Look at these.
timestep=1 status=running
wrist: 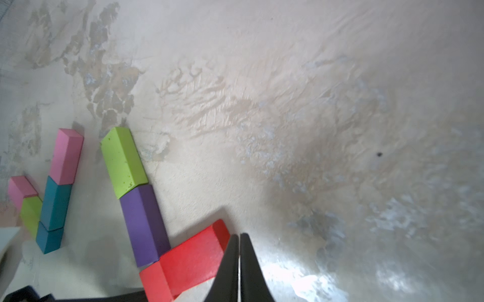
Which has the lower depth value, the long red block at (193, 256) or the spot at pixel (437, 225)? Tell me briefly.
The closer one is the spot at pixel (437, 225).
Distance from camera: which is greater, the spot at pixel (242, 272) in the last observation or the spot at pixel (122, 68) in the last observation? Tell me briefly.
The farther one is the spot at pixel (122, 68) in the last observation.
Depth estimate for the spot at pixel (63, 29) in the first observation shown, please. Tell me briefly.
24.0 centimetres, roughly.
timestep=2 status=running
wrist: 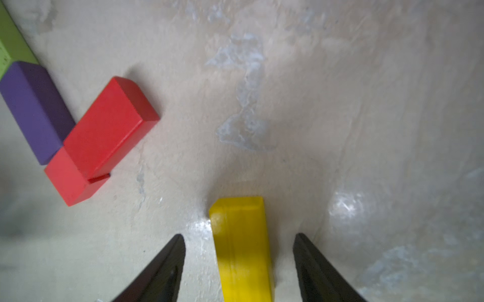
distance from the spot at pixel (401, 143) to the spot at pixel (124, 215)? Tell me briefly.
About 17.7 centimetres apart.
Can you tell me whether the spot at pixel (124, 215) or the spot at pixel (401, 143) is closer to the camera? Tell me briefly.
That's the spot at pixel (401, 143).
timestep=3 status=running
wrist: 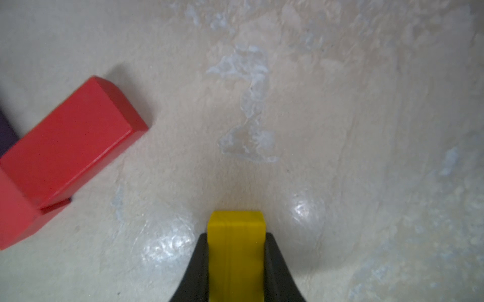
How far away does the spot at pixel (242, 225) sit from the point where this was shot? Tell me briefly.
I'd estimate 8.4 centimetres.
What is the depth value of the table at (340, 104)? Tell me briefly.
Depth: 9.3 centimetres.
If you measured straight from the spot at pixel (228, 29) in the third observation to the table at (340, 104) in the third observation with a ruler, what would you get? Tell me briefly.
Roughly 7.2 centimetres in a straight line.
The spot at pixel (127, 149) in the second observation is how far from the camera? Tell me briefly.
11.2 centimetres or so.
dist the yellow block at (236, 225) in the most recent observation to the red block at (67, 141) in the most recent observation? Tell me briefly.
Estimated: 8.9 centimetres.
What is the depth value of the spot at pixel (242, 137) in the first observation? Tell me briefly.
Roughly 12.6 centimetres from the viewpoint.
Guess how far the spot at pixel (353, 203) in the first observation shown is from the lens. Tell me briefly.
Approximately 9.8 centimetres.
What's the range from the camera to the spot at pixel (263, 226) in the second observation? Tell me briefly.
Roughly 9.1 centimetres from the viewpoint.
